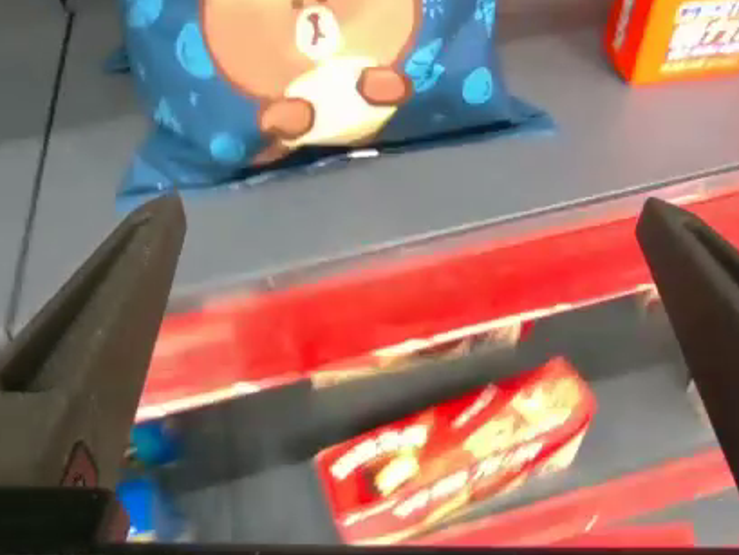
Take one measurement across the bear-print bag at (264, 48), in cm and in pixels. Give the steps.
Real span ~ 15.6 cm
Opposite edges: (128, 54), (491, 40)
Span in pixels = sqrt((491 - 128)**2 + (54 - 40)**2) = 363 px
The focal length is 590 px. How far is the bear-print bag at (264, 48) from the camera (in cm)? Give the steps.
Depth = focal length * real span / span in pixels = 590 * 15.6 / 363 = 25.4 cm
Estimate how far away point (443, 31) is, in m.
0.247
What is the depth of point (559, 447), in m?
0.535
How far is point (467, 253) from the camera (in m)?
0.251
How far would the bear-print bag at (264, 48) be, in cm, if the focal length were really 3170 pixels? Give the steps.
Depth = focal length * real span / span in pixels = 3170 * 15.6 / 363 = 136.2 cm
